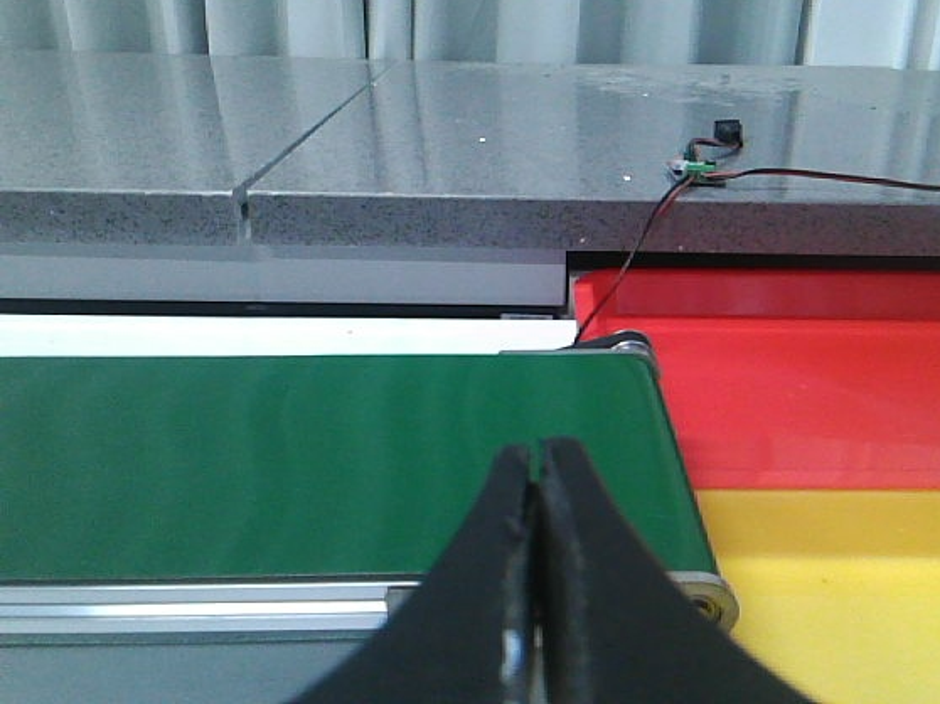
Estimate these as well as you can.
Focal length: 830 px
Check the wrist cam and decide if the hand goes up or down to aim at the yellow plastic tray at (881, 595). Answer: Nudge it down.
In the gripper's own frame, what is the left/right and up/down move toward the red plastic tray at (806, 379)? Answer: It's 16.4 cm right and 17.0 cm down in the gripper's frame.
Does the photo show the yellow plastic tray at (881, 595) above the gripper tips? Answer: No.
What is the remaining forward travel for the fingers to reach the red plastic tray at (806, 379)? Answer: 36.9 cm along the approach axis.
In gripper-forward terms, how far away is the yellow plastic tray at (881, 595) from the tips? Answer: Around 19.0 cm forward.
